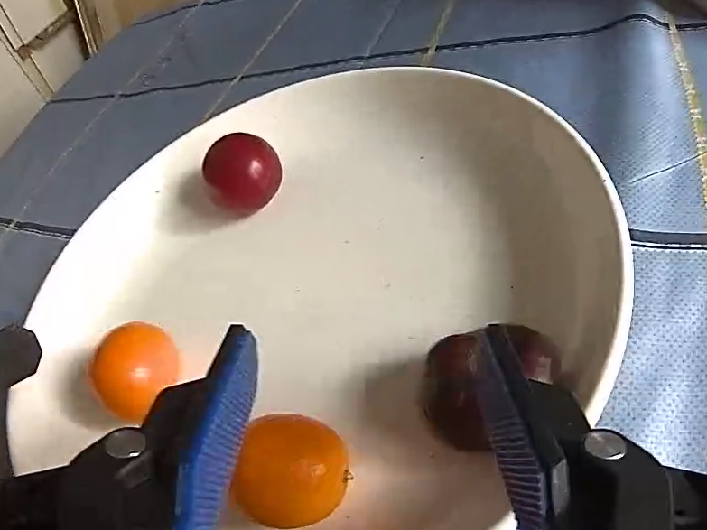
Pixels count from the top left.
Check whether the width of the small red tomato is under 6 centimeters. Yes or no?
Answer: yes
Checking: how far is the dark fruit at (x=452, y=363) from my camera right now? Answer in cm.
Answer: 15.8
Quick one: the small red tomato or the big orange at (x=136, y=358), which is farther out from the camera?
Answer: small red tomato
